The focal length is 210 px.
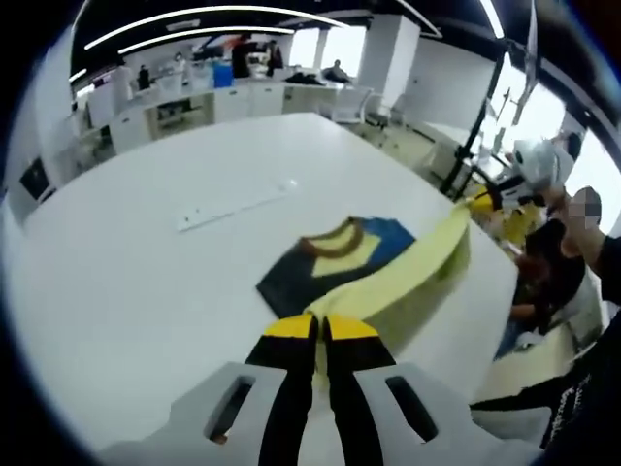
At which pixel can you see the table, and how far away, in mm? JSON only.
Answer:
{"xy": [146, 282], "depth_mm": 248}

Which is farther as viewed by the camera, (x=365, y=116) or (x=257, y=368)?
(x=365, y=116)

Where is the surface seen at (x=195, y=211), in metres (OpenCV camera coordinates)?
(-0.257, -0.040, 0.377)

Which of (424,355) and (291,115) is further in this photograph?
(291,115)

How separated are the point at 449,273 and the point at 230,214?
1.496 ft

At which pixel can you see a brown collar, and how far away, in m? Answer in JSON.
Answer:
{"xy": [335, 243], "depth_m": 0.375}

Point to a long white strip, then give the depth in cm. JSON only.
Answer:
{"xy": [237, 206], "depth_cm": 40.6}

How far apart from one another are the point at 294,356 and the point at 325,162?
1.908 feet

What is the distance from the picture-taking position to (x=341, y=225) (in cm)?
41.1

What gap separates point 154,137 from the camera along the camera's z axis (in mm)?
1784

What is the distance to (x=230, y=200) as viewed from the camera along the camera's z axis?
0.416 metres

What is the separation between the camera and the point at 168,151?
0.542 m

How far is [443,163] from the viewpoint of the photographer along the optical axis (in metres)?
1.823

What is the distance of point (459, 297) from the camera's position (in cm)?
32.7

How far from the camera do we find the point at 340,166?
1.937ft

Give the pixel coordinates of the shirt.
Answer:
[408, 277]

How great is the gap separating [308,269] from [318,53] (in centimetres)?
642.9

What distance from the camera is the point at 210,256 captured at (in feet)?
1.026

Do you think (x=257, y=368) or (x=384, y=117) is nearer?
(x=257, y=368)

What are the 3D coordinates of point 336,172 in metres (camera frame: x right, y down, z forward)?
(0.050, -0.162, 0.563)

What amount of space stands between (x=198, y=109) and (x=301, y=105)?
2.299m
